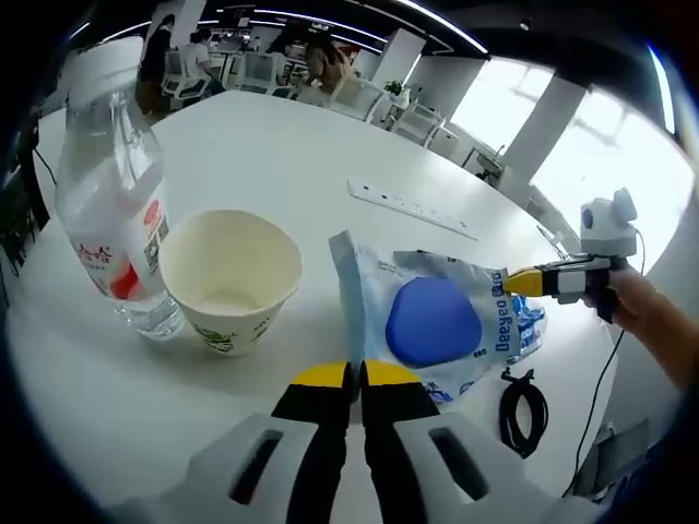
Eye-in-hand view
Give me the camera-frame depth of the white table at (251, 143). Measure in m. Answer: Close to 0.344 metres.
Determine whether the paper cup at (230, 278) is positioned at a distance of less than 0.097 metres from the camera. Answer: no
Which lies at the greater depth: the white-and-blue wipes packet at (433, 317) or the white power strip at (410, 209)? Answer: The white power strip, I'd say.
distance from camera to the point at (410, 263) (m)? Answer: The point at (410, 263) sits about 0.197 metres away.
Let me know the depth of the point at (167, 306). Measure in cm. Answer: It's about 9.6 centimetres away.
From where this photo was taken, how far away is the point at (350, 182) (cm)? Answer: I'd estimate 36.4 centimetres.
